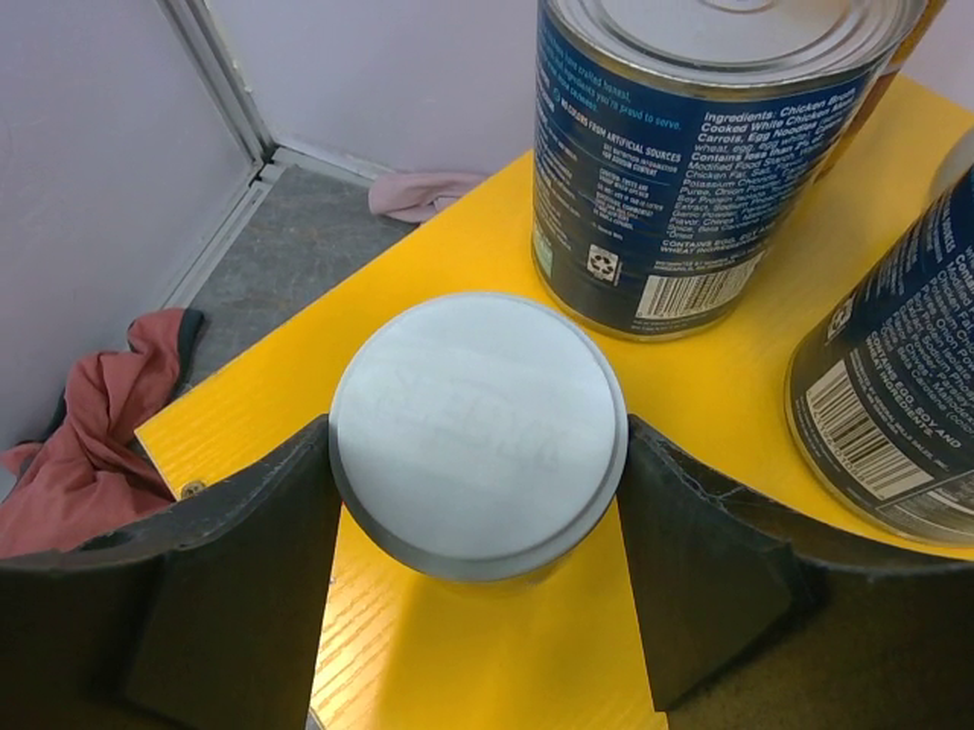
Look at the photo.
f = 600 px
> From the camera's view, the wide can located at (691, 114) is on which side of the pale lid located at (478, 432): right or left?
Right.
> Which direction, right or left, is a sideways-moving arm going if it passes over the pale lid located at (478, 432) before the wide can located at (691, 114)?
Right.
